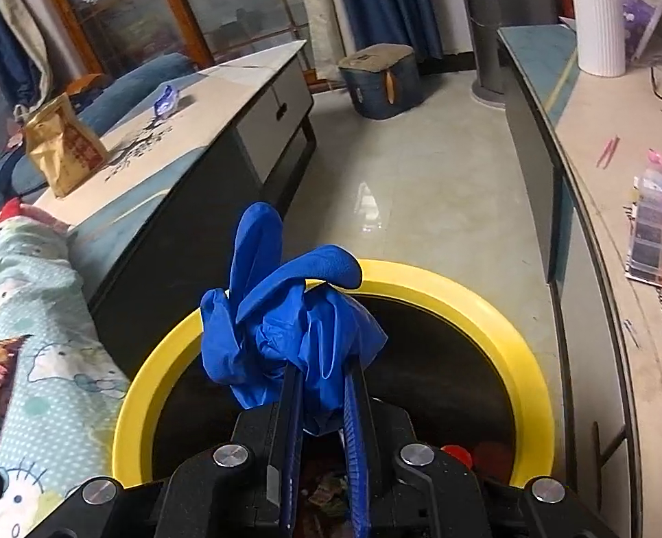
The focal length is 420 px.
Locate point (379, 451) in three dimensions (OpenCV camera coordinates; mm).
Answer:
(10, 38, 82)

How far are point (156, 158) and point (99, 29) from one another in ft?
7.053

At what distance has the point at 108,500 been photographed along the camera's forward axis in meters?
0.061

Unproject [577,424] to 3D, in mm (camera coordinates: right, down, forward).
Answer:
(340, 210, 479)

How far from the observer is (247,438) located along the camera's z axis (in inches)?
3.36

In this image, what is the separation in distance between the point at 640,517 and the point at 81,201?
114.4 cm

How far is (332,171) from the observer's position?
1464 mm

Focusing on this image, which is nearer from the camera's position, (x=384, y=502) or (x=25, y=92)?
(x=384, y=502)

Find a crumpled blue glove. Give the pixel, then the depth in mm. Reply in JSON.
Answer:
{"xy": [293, 319], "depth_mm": 120}

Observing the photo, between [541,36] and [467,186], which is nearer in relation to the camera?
[541,36]

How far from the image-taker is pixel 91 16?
6.883 feet

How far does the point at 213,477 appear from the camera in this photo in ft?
0.230

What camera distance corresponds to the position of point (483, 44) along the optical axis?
139.1 cm

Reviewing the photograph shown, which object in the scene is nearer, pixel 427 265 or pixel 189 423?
pixel 189 423

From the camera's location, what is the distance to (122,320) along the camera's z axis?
644 mm

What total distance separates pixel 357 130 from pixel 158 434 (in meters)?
1.562

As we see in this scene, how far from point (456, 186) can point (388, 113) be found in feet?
1.921

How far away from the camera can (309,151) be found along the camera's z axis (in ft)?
5.131
